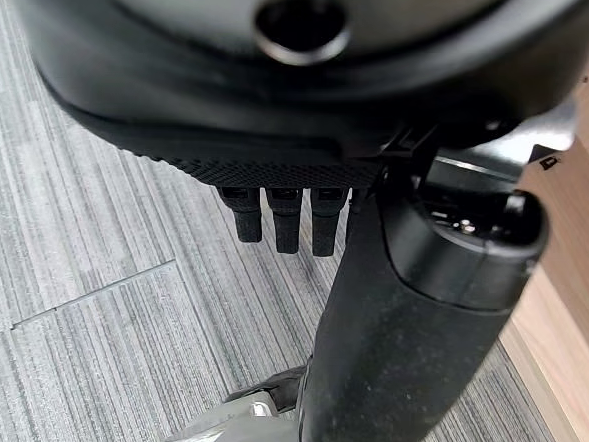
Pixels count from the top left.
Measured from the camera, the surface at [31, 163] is 58 cm away.
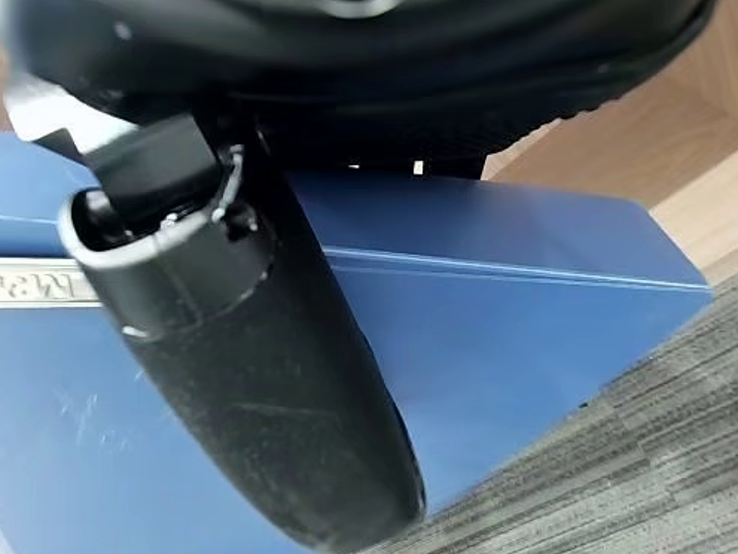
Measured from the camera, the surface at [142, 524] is 14 cm away.
